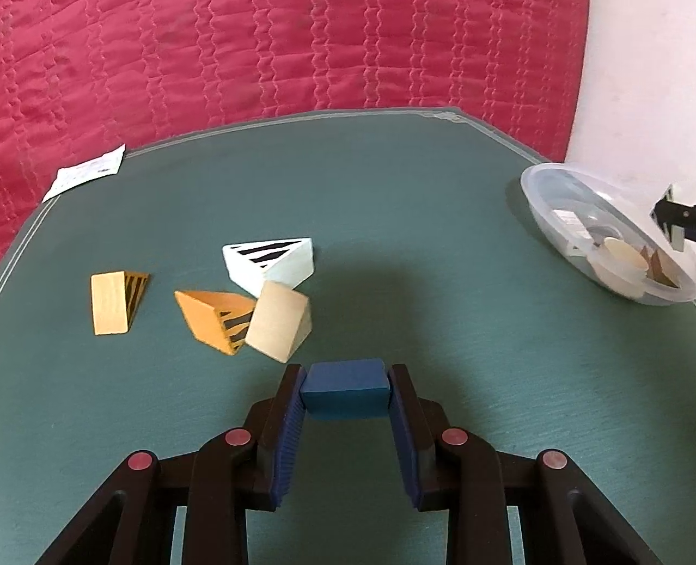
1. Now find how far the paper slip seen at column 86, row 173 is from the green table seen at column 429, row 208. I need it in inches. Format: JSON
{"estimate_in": 19.7}
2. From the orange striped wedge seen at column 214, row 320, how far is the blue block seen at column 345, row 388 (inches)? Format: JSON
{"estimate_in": 3.4}
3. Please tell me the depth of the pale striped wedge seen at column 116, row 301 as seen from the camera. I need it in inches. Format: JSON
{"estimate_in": 7.3}
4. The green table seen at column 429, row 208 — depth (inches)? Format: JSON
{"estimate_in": 11.7}
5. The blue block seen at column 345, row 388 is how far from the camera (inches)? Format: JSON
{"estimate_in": 4.1}
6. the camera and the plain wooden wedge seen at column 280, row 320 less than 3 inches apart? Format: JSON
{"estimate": false}
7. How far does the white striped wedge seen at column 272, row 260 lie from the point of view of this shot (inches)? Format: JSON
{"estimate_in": 7.6}
